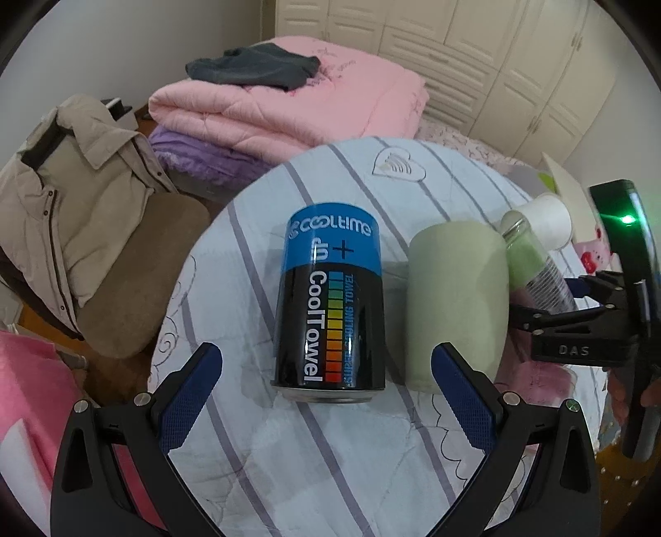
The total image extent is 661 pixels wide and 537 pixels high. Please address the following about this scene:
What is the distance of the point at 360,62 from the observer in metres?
0.839

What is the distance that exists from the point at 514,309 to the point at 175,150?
41.74 inches

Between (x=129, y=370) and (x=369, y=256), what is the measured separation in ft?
2.707

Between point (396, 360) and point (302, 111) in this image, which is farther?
point (302, 111)

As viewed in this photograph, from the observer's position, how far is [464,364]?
0.085m

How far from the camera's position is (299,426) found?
0.141 m

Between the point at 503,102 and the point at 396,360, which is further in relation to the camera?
the point at 503,102

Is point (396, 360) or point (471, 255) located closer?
point (471, 255)

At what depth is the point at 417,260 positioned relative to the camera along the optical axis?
0.161m

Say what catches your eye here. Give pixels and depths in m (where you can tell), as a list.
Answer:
- beige jacket [70, 198]
- sage green cup [455, 302]: 0.131 m
- striped cloth [331, 455]: 0.133 m

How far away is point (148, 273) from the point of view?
465 mm

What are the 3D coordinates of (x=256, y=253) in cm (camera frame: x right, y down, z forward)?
(-5.4, -1.4, 19.6)

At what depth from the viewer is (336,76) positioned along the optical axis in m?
0.731

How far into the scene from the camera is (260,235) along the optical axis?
0.204m

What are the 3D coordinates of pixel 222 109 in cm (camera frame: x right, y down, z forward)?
(-31.3, -49.5, 61.8)

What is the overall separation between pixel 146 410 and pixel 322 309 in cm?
8.9

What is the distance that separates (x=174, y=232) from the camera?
514 mm

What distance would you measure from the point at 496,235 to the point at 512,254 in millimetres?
43
